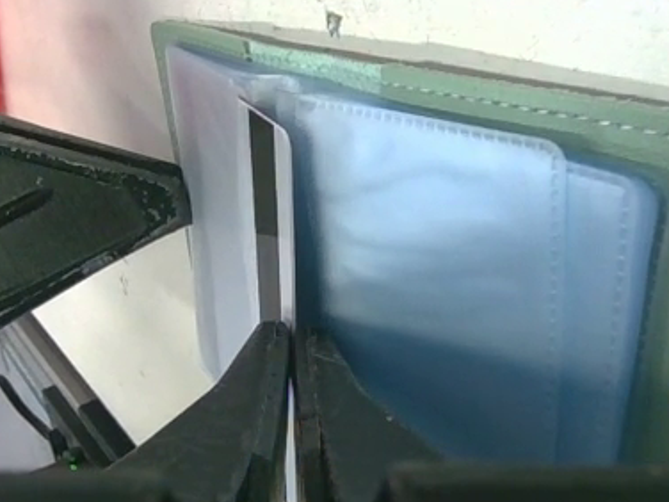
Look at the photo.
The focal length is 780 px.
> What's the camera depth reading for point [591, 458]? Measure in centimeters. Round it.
11
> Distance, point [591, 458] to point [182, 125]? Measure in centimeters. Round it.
13
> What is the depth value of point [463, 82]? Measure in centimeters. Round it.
11
